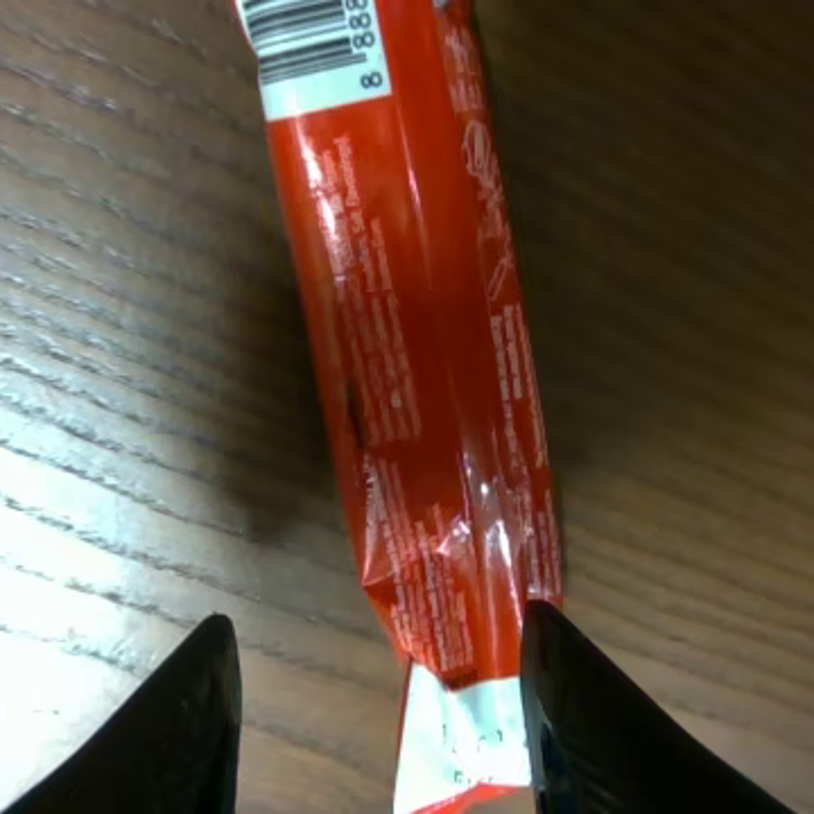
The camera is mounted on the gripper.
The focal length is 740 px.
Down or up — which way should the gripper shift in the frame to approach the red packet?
up
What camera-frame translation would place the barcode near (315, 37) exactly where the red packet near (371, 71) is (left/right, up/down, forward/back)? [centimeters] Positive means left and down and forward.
-0.6, +0.3, +0.1
